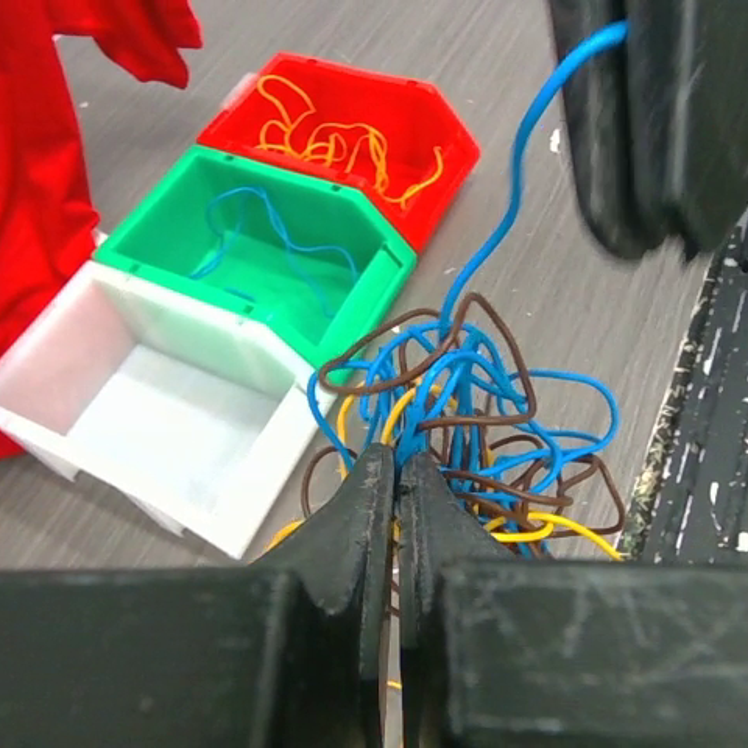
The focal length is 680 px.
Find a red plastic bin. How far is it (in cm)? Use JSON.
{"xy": [391, 102], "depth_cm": 52.5}
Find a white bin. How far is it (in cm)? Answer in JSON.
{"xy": [144, 388], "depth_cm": 47.8}
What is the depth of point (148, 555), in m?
0.415
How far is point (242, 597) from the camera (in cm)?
3.4
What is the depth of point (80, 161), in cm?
49.5
